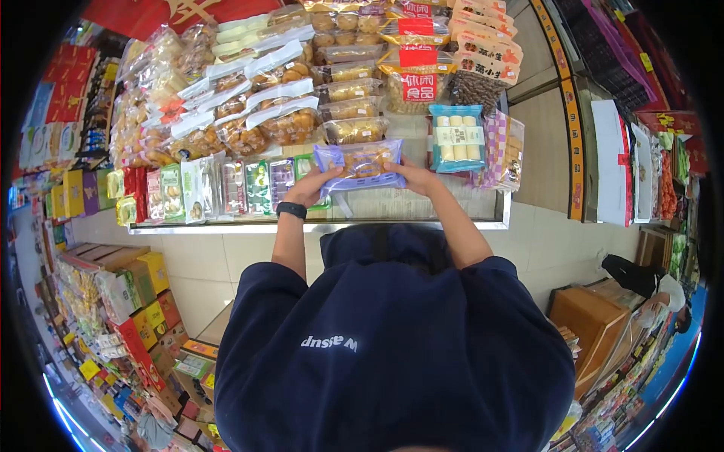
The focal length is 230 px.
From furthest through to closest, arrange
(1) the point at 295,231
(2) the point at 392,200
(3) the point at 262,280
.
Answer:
(2) the point at 392,200, (1) the point at 295,231, (3) the point at 262,280

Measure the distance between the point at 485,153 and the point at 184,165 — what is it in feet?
2.846

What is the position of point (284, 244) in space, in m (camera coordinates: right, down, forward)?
(-0.147, 0.026, 0.441)

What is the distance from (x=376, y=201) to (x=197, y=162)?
56.0 cm

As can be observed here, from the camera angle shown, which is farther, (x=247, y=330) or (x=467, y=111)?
(x=467, y=111)

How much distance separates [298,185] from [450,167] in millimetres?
382

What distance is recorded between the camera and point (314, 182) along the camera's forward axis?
47.7 centimetres

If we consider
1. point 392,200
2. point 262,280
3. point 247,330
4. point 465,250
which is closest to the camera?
point 247,330

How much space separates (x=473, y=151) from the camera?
531 millimetres

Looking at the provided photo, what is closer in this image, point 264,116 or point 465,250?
point 465,250

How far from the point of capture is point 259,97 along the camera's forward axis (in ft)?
1.552

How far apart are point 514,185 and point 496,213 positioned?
181 millimetres

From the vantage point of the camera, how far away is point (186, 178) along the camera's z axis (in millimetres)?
548

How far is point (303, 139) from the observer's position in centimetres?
60.3

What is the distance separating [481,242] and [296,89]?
0.546 meters

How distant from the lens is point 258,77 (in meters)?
0.507

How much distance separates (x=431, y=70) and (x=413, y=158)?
275mm

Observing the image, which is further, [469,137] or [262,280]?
[469,137]

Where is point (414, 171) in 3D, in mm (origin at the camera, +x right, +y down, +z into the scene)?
(122, -133, 490)

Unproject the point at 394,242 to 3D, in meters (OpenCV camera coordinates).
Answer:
(0.069, 0.021, 0.449)

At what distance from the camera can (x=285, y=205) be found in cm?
46.6

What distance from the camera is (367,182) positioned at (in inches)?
19.29

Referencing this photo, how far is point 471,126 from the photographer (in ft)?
1.627
